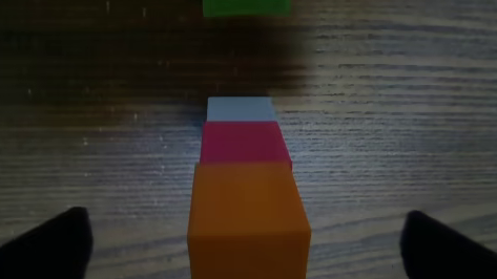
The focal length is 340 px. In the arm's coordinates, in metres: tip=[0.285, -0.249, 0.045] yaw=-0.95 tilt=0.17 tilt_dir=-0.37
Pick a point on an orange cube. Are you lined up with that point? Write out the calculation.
Orange cube: at (248, 197)
Spot straight below the gripper: (231, 141)
Offset right in the picture ≈ 0.001 m
Offset up in the picture ≈ 0.020 m (as if seen from straight overhead; perspective puts the point's pixel below the landing spot)
Picture right, in the arm's axes = (cos(yaw), sin(yaw)) = (cos(-0.95), sin(-0.95)) = (0.582, -0.813)
Picture up, in the arm's axes = (-sin(yaw), cos(yaw)) = (0.813, 0.582)
Move = offset right × picture right + offset up × picture up = 0.001 × (0.582, -0.813) + 0.020 × (0.813, 0.582) = (0.017, 0.011) m
Target = tip + move = (0.285, -0.249) + (0.017, 0.011) = (0.302, -0.238) m
Length of the move = √(0.017² + 0.011²) = 0.02025 m
Lined up (within 0.02 m)? 0.02025 ≥ 0.02, so no
